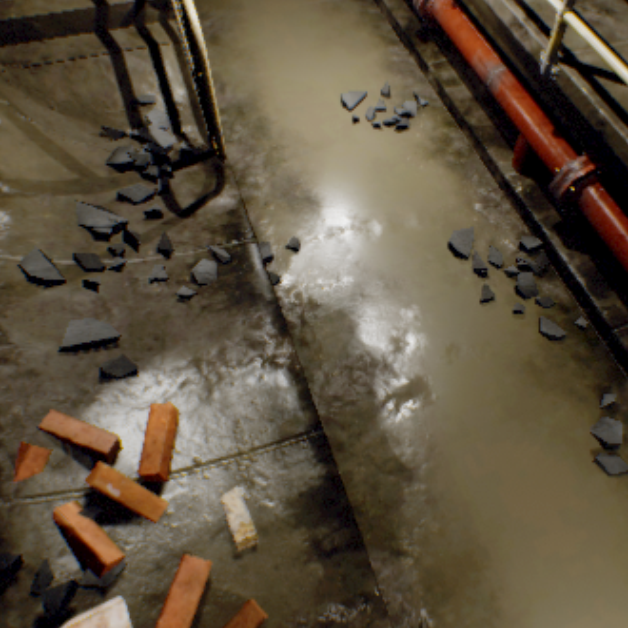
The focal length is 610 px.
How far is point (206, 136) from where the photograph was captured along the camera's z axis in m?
4.06

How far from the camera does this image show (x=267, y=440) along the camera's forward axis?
292cm

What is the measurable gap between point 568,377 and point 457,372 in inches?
23.6

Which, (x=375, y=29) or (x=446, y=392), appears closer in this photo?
(x=446, y=392)

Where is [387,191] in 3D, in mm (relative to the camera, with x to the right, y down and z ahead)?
(498, -813, 3948)

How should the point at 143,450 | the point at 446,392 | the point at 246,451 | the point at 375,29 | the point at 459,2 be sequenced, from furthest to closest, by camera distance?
the point at 375,29
the point at 459,2
the point at 446,392
the point at 246,451
the point at 143,450

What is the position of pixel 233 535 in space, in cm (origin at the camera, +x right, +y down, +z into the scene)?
(-32, 92, 264)

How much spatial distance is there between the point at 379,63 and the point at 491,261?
2.07 meters

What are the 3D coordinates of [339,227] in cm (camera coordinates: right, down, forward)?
(18, -55, 379)

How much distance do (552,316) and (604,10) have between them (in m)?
1.83

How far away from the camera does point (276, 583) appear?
2.59 metres

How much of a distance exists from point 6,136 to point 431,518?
315cm

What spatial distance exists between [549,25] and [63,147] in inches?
116

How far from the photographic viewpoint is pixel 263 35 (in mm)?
4915

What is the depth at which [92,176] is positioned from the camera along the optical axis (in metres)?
3.76

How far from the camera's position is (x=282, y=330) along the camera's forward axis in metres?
3.26

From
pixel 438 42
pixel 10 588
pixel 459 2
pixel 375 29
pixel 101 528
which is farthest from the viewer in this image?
pixel 375 29

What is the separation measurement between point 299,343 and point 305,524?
994 mm

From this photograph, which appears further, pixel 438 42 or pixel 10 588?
pixel 438 42

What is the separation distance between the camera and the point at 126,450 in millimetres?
2808

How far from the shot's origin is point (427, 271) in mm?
3588

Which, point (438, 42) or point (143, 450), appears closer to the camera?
point (143, 450)

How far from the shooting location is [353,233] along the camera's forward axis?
377 centimetres
